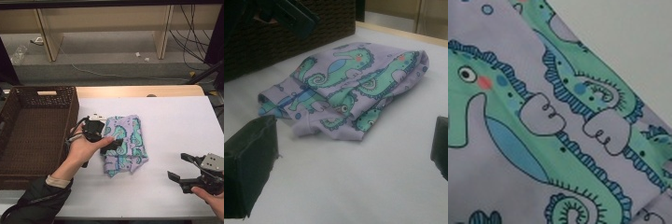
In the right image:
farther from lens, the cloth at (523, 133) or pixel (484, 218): The cloth at (523, 133)
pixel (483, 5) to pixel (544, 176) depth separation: 33 millimetres
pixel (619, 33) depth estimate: 280 millimetres
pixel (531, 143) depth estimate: 167 millimetres
